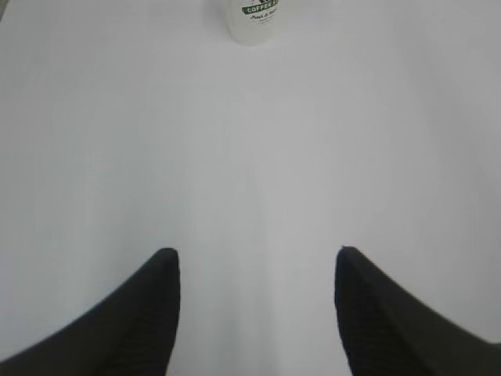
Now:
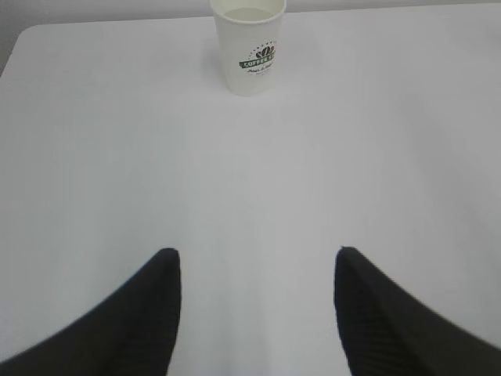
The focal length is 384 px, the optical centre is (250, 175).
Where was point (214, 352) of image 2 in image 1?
[220, 291]
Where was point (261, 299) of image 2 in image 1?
[264, 243]
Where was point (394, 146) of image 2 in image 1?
[400, 95]
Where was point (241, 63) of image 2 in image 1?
[244, 9]
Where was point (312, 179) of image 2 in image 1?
[316, 129]
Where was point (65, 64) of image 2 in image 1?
[63, 12]
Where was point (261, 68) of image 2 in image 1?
[264, 14]
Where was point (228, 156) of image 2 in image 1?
[231, 106]
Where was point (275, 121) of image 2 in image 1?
[279, 71]
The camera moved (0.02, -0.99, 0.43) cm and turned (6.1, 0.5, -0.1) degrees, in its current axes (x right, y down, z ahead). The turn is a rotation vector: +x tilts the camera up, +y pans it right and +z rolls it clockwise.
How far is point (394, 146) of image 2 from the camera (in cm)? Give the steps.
Same point in image 1: (400, 95)
Lens distortion: small
Without the rotation = (400, 95) rotated by (-6.1, -0.5, 0.1) degrees = (394, 137)
Parallax in y = 137 - 146 = -9 px, too small to triangulate
Depth by eye ~ 45.3 cm
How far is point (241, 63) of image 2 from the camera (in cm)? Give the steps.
Same point in image 1: (244, 9)
Lens distortion: small
Without the rotation = (244, 9) rotated by (-6.1, -0.5, 0.1) degrees = (241, 56)
Parallax in y = 56 - 63 = -7 px, too small to triangulate
Depth by eye ~ 46.1 cm
